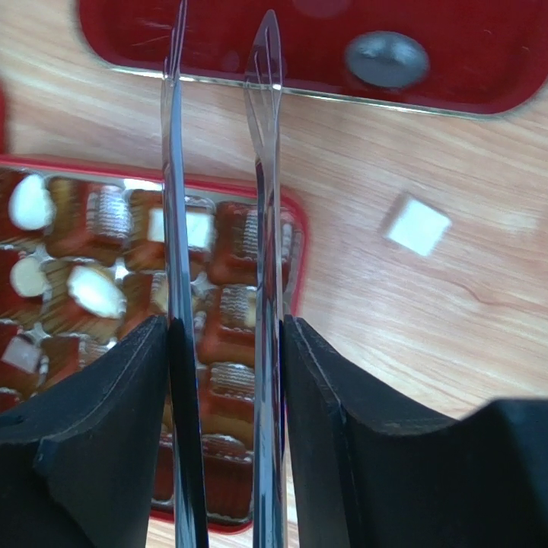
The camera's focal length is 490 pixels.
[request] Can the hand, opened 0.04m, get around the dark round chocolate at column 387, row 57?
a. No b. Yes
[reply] b. Yes
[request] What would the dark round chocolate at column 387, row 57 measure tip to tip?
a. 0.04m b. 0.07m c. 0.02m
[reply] a. 0.04m
